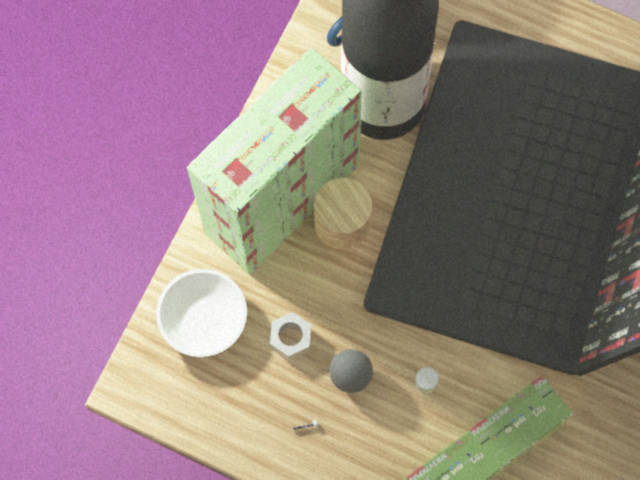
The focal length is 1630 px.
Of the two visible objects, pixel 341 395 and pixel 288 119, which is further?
pixel 341 395

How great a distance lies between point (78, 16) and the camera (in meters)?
2.400

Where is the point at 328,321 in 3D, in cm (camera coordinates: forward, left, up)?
(163.1, -0.8, -8.1)

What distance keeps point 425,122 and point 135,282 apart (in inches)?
28.61

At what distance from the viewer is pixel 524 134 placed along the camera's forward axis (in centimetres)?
167.3

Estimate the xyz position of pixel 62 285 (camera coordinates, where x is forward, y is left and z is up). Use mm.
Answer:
(2280, 359, -63)

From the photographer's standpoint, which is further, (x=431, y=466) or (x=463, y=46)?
(x=463, y=46)

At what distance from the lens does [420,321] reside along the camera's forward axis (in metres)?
1.617

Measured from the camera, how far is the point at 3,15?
7.882ft

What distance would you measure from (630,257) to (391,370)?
0.258 metres

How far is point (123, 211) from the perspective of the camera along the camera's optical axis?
7.582 feet

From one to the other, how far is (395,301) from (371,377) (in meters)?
0.085

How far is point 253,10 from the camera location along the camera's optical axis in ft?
7.874

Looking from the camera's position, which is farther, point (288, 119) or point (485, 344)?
point (485, 344)

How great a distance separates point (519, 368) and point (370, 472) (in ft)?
0.591

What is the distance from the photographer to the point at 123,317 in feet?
7.433

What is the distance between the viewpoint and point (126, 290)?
227.7cm
